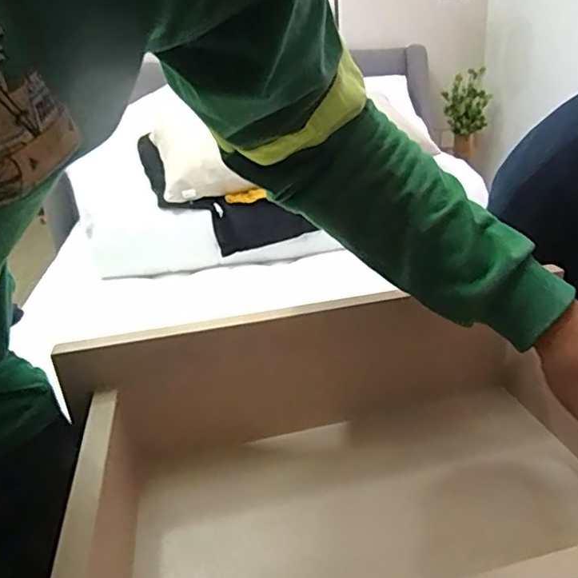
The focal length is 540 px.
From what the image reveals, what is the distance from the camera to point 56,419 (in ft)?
1.558

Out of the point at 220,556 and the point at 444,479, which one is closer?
the point at 220,556

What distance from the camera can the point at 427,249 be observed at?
0.404 m

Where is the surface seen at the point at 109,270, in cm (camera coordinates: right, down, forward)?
(-45.3, -4.2, 140.6)

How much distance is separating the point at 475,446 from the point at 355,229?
23.9 cm

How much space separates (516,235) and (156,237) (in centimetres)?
116.5

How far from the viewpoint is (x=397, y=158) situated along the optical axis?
16.03 inches

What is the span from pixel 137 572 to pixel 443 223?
34.4 cm

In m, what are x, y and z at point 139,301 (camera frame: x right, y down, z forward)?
(-0.381, 0.037, 1.415)

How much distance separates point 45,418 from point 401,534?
1.002ft

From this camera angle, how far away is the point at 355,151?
408 millimetres

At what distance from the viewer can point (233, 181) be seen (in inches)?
54.81

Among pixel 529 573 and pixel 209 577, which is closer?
pixel 529 573

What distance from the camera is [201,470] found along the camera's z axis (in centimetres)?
48.4

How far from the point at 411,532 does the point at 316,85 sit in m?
0.313

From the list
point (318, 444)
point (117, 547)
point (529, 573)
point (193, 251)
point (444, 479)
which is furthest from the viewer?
point (193, 251)

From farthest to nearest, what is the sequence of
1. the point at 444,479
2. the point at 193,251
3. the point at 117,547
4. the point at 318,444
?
the point at 193,251 → the point at 318,444 → the point at 444,479 → the point at 117,547

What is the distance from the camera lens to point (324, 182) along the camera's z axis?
423 mm

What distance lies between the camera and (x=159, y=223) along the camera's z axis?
4.719 ft

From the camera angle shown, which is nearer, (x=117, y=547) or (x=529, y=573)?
(x=529, y=573)

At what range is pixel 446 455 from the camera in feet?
1.606

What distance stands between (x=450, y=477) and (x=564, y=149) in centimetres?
36.4

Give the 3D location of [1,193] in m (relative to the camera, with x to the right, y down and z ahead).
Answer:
(-0.113, -0.037, 0.225)
